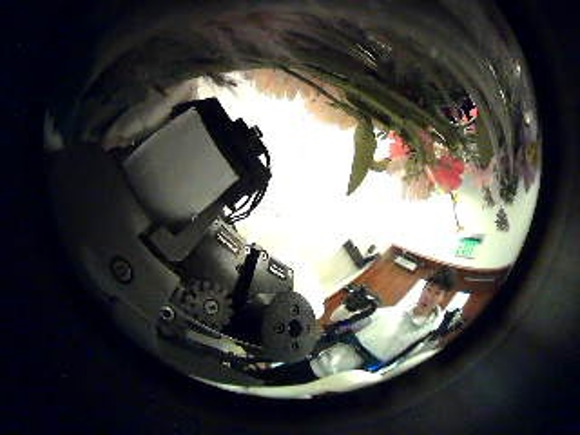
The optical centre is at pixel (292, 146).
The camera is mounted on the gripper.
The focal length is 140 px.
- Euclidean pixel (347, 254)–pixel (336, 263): 5.8in.
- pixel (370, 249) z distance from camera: 46.4in.
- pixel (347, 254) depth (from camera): 44.5in.
